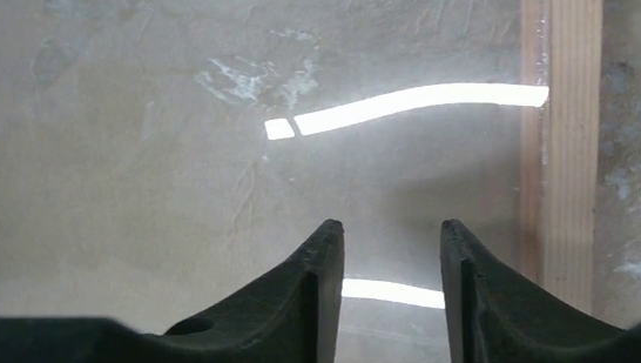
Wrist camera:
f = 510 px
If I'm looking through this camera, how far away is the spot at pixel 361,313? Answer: The spot at pixel 361,313 sits about 185 millimetres away.
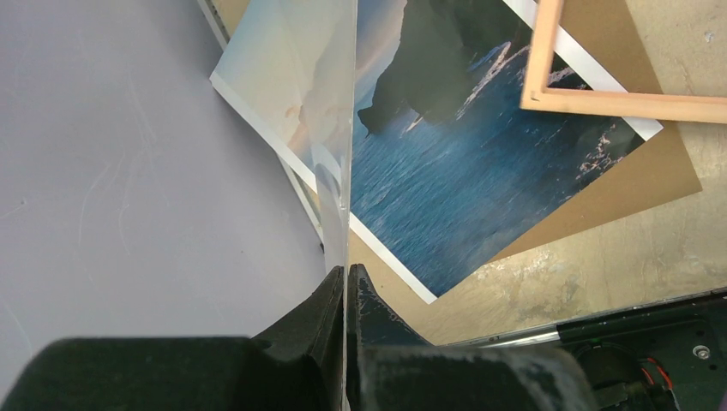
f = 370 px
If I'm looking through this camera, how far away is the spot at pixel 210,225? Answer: The spot at pixel 210,225 sits about 390 millimetres away.
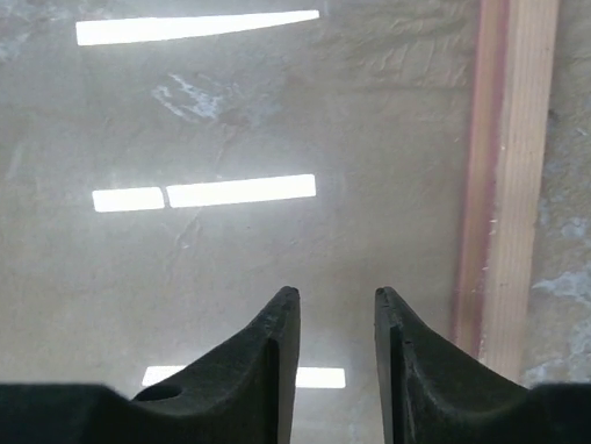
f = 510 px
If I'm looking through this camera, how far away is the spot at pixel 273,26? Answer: The spot at pixel 273,26 sits about 177 millimetres away.
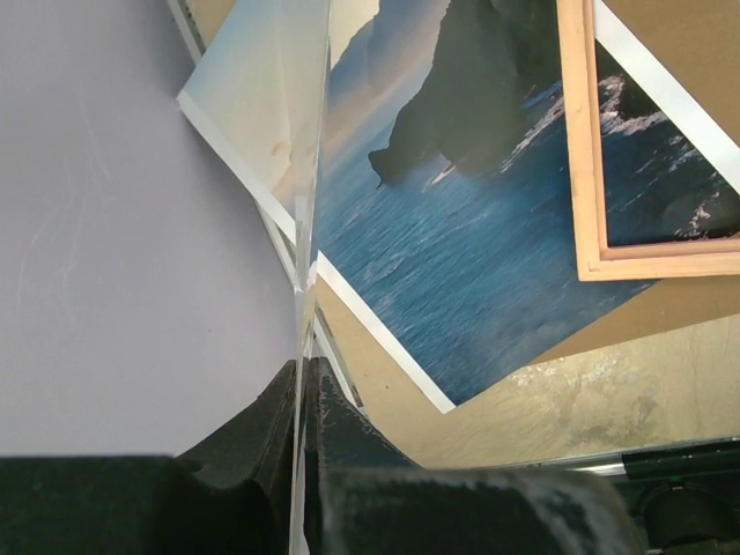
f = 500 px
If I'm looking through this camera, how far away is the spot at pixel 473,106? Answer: The spot at pixel 473,106 sits about 385 millimetres away.
